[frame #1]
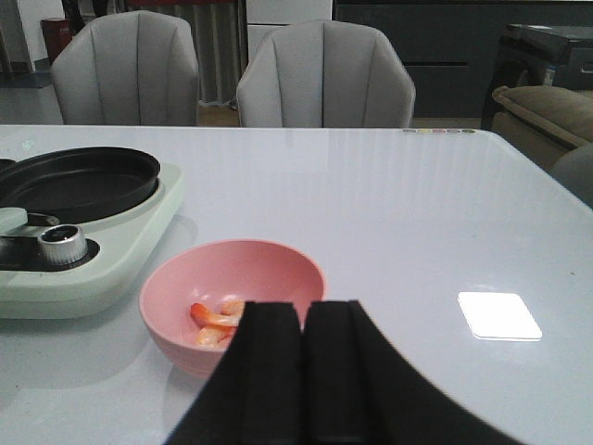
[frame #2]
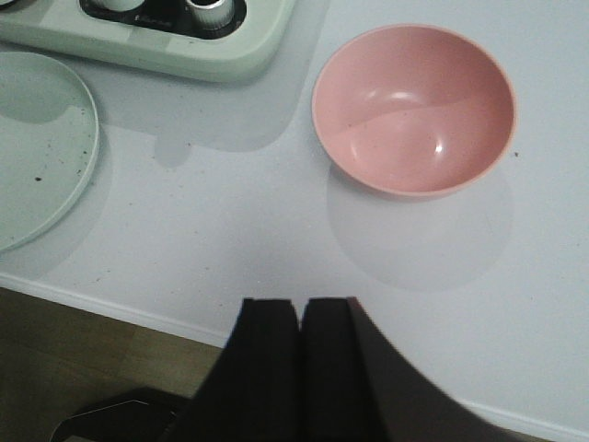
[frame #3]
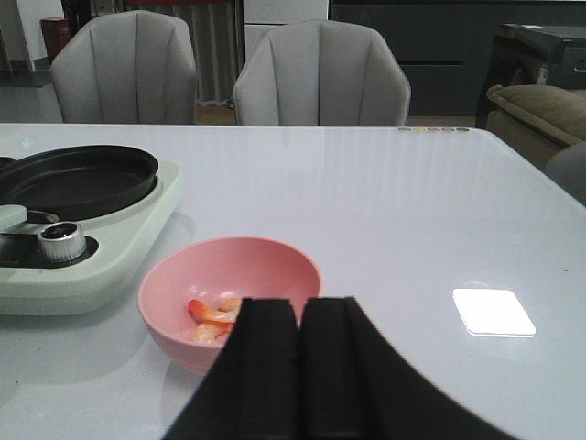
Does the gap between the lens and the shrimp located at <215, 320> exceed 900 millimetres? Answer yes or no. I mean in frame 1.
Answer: no
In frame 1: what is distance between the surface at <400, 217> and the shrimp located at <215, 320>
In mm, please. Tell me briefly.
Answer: Close to 301 millimetres.
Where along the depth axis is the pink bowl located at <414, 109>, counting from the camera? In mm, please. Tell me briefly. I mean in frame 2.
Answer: 357 millimetres or so.
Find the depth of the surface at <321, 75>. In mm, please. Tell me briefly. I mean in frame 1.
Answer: Approximately 1314 millimetres.
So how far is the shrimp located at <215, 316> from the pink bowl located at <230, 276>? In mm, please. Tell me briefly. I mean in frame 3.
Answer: About 44 millimetres apart.
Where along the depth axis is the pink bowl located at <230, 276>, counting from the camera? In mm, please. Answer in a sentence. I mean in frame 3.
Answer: The depth is 391 millimetres.
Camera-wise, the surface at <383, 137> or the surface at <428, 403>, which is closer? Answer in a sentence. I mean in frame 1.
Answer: That's the surface at <428, 403>.
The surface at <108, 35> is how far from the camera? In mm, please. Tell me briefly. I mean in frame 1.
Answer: Close to 1518 millimetres.
